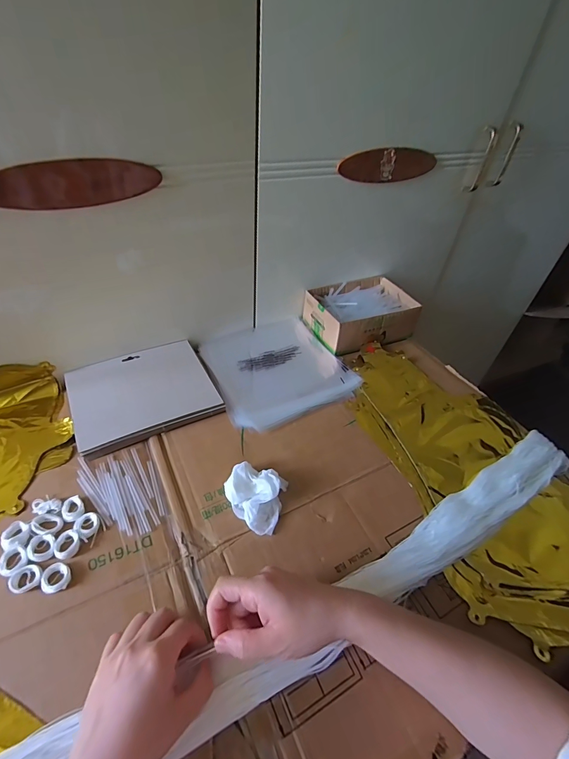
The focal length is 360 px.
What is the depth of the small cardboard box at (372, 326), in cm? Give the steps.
Edge pixels: (307, 326), (420, 303)
True span ~ 22.3 cm
Span in pixels = sqrt((420 - 307)**2 + (326 - 303)**2) = 115 px
Distance from the camera = focal length * true span / span in pixels = 360 * 22.3 / 115 = 69.8 cm
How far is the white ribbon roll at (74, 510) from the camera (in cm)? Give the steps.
Edge pixels: (61, 516), (83, 502)
True span ~ 2.9 cm
Span in pixels = sqrt((83 - 61)**2 + (516 - 502)**2) = 26 px
Distance from the camera = focal length * true span / span in pixels = 360 * 2.9 / 26 = 40.2 cm
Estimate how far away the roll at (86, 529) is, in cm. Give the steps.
Edge pixels: (78, 535), (100, 518)
True span ~ 3.1 cm
Span in pixels = sqrt((100 - 78)**2 + (535 - 518)**2) = 28 px
Distance from the camera = focal length * true span / span in pixels = 360 * 3.1 / 28 = 39.9 cm
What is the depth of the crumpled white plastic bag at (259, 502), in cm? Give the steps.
Edge pixels: (273, 469), (254, 533)
True span ~ 7.9 cm
Span in pixels = sqrt((273 - 254)**2 + (533 - 469)**2) = 67 px
Distance from the camera = focal length * true span / span in pixels = 360 * 7.9 / 67 = 42.4 cm
